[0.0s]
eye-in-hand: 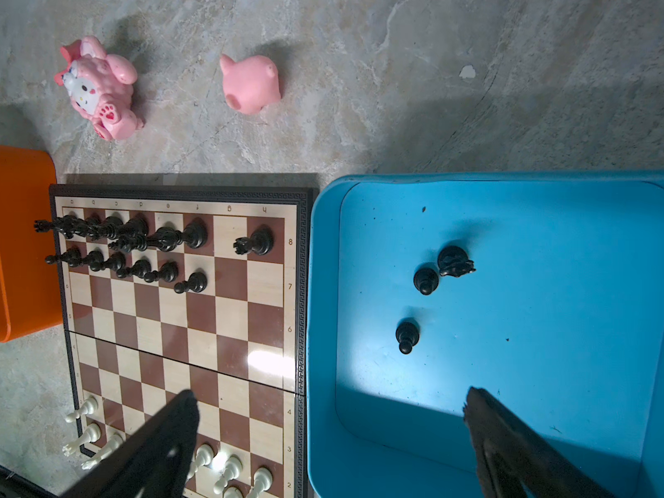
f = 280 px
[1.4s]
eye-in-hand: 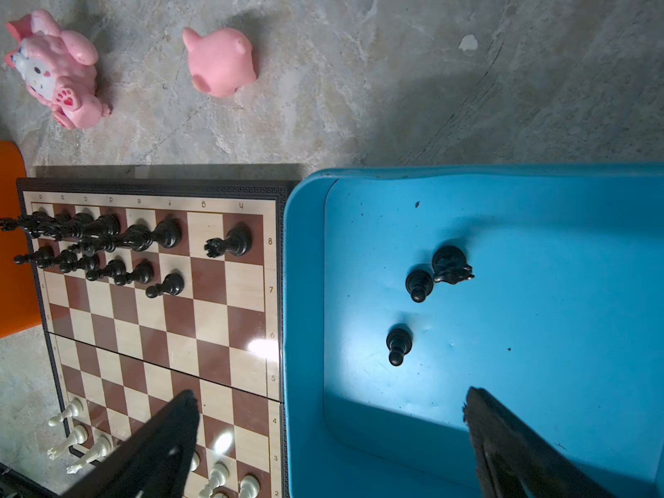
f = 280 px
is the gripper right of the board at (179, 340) Yes
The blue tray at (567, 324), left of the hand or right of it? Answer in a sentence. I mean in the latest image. The lateral correction needed for the blue tray at (567, 324) is to the right.
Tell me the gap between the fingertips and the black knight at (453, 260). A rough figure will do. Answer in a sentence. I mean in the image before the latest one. The separation between the fingertips and the black knight at (453, 260) measures 11 centimeters.
